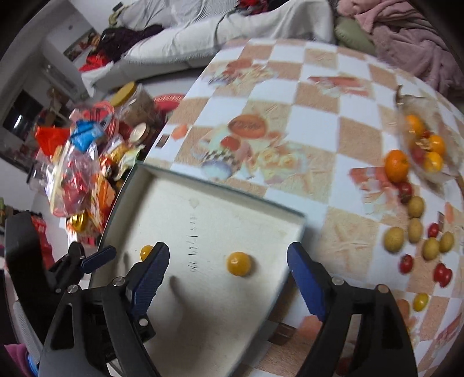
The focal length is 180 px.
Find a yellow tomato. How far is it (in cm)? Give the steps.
Location: (239, 262)
Endpoints: (226, 263), (251, 263)
Apparent span = 251 - 226 = 25 px
True span ~ 2.2 cm
Depth = focal length * true span / apparent span = 180 * 2.2 / 25 = 15.8 cm
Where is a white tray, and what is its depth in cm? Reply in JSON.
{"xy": [206, 313], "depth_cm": 15.3}
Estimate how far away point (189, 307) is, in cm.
16.0
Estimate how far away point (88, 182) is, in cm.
42.5
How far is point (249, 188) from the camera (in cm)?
19.1
